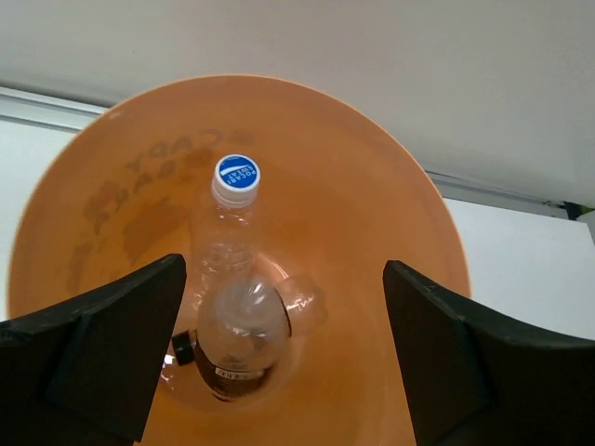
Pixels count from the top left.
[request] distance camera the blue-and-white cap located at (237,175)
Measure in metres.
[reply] Roughly 0.232 metres.
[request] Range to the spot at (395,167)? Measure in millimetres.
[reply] Around 242 millimetres.
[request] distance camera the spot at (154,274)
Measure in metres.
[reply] The camera is 0.122 metres from the spot at (154,274).
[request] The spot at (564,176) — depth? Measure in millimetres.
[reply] 560 millimetres.
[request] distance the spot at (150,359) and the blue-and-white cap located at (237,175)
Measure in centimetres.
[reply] They're about 13.8 centimetres apart.
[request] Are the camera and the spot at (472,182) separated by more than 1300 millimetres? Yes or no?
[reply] no
